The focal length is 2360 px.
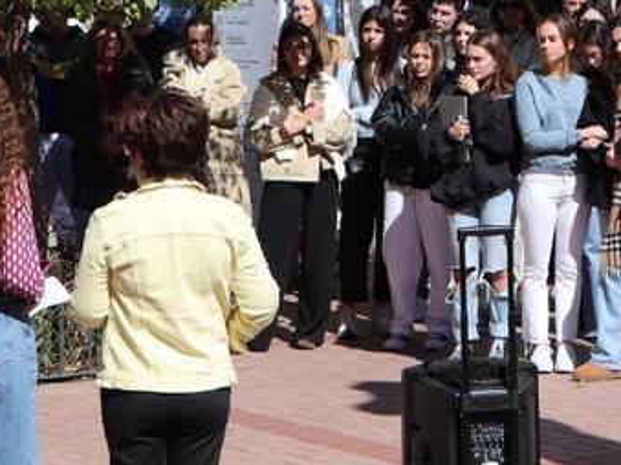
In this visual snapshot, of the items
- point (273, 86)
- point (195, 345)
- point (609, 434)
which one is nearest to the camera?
point (195, 345)

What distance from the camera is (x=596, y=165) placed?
1206 centimetres

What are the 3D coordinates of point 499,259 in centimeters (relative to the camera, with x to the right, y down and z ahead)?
(98, 14, 1218)

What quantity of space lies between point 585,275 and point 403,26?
232cm

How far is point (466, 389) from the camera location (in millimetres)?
8127

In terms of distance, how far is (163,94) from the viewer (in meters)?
7.09

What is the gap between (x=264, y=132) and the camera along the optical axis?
43.6ft

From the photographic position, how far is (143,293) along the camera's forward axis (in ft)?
22.7

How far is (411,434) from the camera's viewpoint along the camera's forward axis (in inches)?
328

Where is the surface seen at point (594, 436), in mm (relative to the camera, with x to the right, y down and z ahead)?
(1284, 923, 10661)

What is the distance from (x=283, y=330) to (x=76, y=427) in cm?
315

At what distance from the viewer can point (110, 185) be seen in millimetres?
13399

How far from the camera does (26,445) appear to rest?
6.93m

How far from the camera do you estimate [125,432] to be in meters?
6.95

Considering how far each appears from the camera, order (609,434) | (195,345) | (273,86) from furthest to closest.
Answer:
(273,86)
(609,434)
(195,345)

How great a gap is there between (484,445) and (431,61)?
4.86 m

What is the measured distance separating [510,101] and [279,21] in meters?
4.10

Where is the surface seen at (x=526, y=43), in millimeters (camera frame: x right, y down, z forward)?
(1326, -1162, 14402)

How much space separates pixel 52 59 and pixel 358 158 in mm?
1988

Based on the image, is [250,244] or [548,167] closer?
[250,244]

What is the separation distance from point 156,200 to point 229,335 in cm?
48

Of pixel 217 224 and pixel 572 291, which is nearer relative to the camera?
pixel 217 224

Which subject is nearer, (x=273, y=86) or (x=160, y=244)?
(x=160, y=244)
